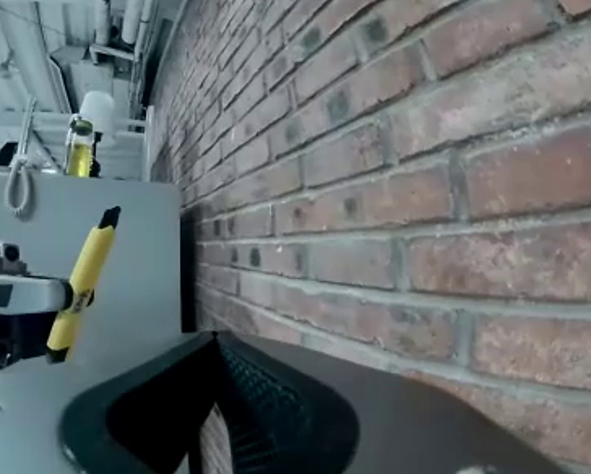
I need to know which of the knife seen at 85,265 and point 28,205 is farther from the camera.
Point 28,205.
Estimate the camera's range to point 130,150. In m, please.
About 1.055m.
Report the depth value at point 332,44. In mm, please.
About 267mm.
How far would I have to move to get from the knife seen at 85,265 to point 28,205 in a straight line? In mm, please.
About 406mm.
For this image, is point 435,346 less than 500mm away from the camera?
Yes.
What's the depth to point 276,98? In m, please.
About 0.359m.
